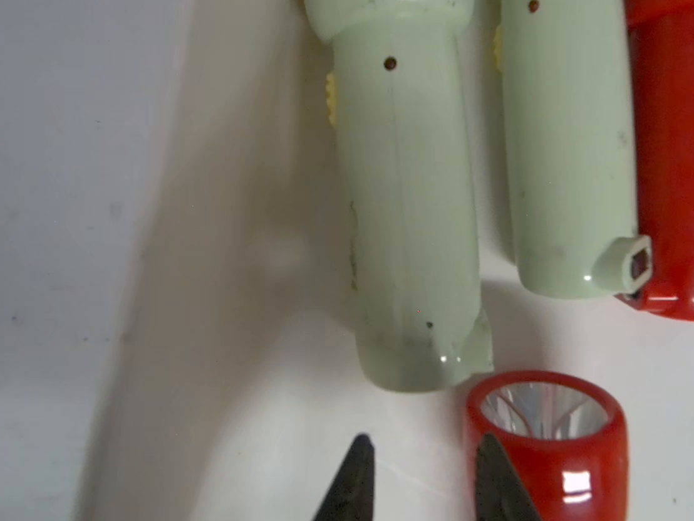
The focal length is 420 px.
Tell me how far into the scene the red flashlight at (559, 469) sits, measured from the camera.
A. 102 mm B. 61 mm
A
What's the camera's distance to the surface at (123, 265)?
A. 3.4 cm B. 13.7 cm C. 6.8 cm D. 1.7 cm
B
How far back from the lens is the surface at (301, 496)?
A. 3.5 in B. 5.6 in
B
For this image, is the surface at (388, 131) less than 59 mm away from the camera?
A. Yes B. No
B
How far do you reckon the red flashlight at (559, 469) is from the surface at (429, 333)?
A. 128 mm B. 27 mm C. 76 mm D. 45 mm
D
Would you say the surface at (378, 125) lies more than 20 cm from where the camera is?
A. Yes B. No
B
